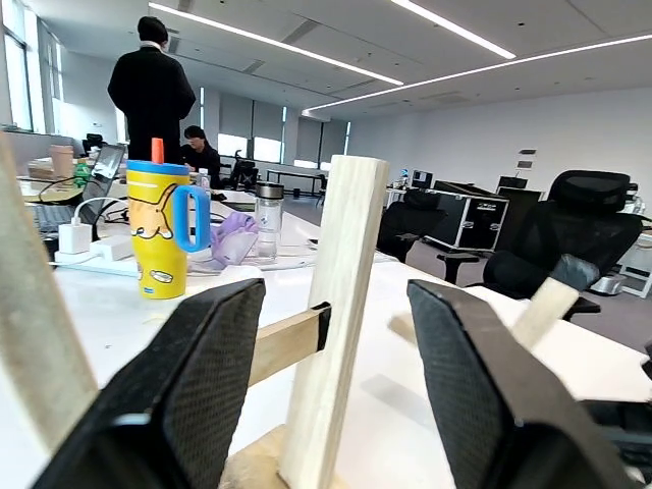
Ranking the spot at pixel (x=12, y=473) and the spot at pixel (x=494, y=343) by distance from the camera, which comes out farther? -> spot at pixel (x=12, y=473)
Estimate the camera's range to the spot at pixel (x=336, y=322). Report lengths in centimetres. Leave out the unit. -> 18.7
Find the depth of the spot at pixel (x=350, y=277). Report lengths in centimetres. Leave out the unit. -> 18.4
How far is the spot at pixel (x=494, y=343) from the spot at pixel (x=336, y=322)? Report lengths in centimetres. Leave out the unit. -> 13.1
